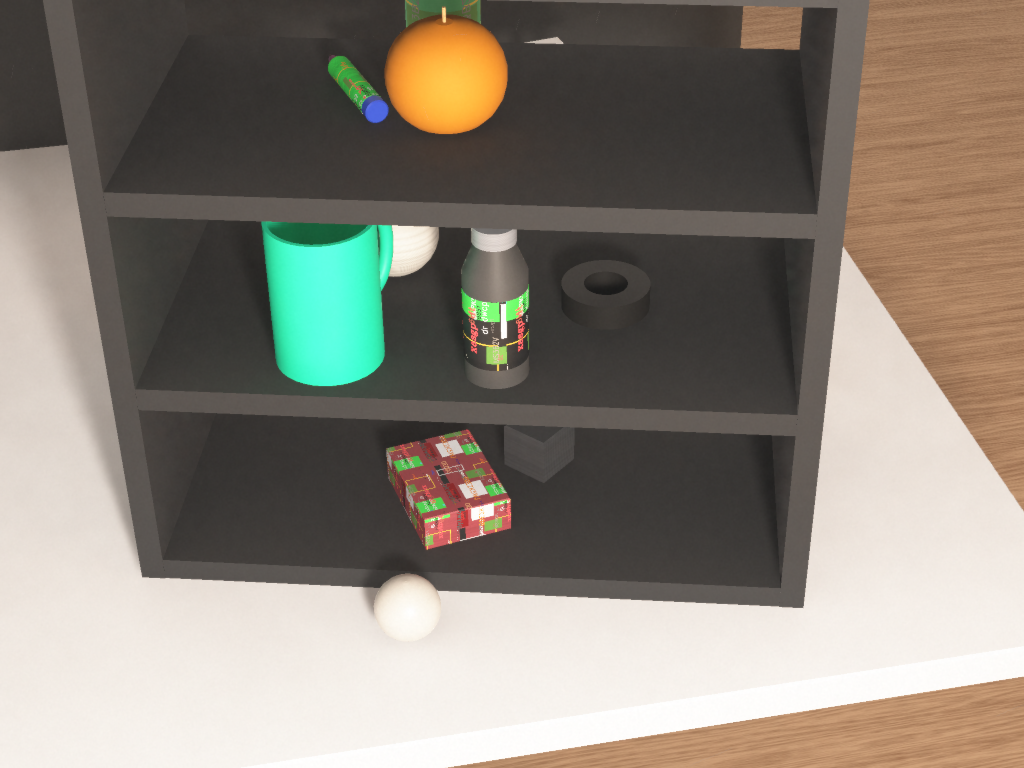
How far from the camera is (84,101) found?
1.12 m

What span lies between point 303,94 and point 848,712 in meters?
1.15

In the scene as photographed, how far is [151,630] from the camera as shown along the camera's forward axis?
129.8 centimetres

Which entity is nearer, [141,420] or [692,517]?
[141,420]

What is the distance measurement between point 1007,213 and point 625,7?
130.6cm

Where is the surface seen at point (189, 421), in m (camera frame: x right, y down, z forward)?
(-0.249, 0.029, 1.397)

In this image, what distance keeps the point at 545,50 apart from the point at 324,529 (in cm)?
39.1

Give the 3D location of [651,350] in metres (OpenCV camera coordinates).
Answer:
(0.098, -0.024, 1.276)

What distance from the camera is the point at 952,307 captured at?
280.3 centimetres

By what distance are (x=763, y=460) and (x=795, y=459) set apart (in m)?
0.19

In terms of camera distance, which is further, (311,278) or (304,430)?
(304,430)

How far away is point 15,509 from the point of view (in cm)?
141.2

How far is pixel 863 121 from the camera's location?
10.873 feet

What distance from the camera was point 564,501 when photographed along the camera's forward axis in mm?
1384

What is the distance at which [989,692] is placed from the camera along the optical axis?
6.978ft

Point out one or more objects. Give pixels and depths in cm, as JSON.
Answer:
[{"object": "box", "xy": [448, 489], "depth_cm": 135.1}, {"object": "block", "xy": [538, 449], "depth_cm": 138.6}]

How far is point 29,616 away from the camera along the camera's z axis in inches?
51.65

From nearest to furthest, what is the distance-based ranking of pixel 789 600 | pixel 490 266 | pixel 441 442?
pixel 490 266
pixel 789 600
pixel 441 442
